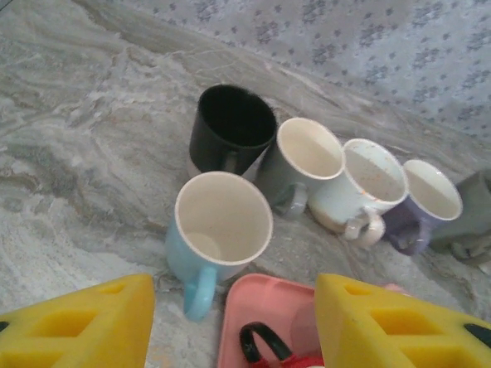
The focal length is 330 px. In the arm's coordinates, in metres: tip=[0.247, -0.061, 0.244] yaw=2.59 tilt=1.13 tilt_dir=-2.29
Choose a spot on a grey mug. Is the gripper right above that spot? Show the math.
Grey mug: at (303, 157)
Going straight down, the gripper lands: below the picture
Gap right in the picture ≈ 0.142 m
Gap up in the picture ≈ 0.214 m
Picture right, in the arm's axes = (cos(yaw), sin(yaw)) = (cos(2.59), sin(2.59)) = (-0.852, 0.524)
Picture up, in the arm's axes = (-sin(yaw), cos(yaw)) = (-0.524, -0.852)
Move = gap right * picture right + gap up * picture up = 0.142 * (-0.852, 0.524) + 0.214 * (-0.524, -0.852) = (-0.233, -0.108) m
Target = tip + move = (0.247, -0.061) + (-0.233, -0.108) = (0.014, -0.169) m
Distance to move = sqrt((-0.233)^2 + (-0.108)^2) = 0.257 m
Lined up (within 0.02 m)? 0.257 >= 0.02, so no
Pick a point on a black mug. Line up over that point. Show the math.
Black mug: at (230, 128)
Going straight down, the gripper lands: below the picture
Gap right in the picture ≈ 0.054 m
Gap up in the picture ≈ 0.236 m
Picture right, in the arm's axes = (cos(yaw), sin(yaw)) = (cos(2.59), sin(2.59)) = (-0.852, 0.524)
Picture up, in the arm's axes = (-sin(yaw), cos(yaw)) = (-0.524, -0.852)
Move = gap right * picture right + gap up * picture up = 0.054 * (-0.852, 0.524) + 0.236 * (-0.524, -0.852) = (-0.170, -0.173) m
Target = tip + move = (0.247, -0.061) + (-0.170, -0.173) = (0.077, -0.234) m
Distance to move = sqrt((-0.170)^2 + (-0.173)^2) = 0.243 m
Lined up to begin with (within 0.02 m)? 0.243 >= 0.02, so no
